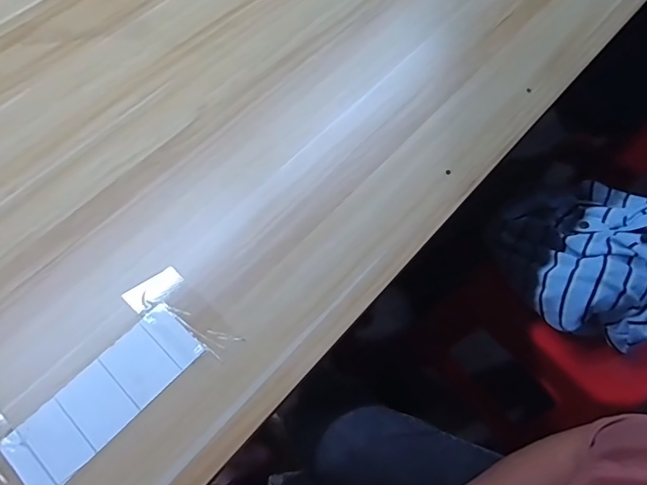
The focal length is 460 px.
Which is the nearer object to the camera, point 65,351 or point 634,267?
point 65,351

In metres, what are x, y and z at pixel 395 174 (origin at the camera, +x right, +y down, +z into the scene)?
(0.091, -0.085, 0.568)

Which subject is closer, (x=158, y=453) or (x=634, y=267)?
(x=158, y=453)

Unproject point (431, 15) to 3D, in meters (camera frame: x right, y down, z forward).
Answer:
(0.157, -0.328, 0.657)

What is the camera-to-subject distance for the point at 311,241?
54.0 cm

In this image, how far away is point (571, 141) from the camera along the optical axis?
110.8cm

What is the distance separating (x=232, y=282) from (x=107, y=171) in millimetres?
218

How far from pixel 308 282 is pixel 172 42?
400 millimetres

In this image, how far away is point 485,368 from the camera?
103.2 centimetres

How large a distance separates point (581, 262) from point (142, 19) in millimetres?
726

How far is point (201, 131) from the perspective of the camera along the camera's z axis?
61.7 cm

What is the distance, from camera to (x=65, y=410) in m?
0.474

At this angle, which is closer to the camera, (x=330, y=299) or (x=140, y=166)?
(x=330, y=299)

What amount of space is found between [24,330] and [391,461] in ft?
1.310

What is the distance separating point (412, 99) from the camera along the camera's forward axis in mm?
610

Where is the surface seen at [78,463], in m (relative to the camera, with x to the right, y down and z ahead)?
(-0.227, 0.207, 0.454)

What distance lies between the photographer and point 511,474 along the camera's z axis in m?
0.423

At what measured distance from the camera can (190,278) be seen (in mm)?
526

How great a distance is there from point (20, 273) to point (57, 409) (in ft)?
0.506

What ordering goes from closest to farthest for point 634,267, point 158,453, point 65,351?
point 158,453 < point 65,351 < point 634,267

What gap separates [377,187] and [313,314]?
0.173m

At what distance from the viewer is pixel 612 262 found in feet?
2.037

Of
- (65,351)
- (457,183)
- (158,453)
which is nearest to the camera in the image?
(158,453)
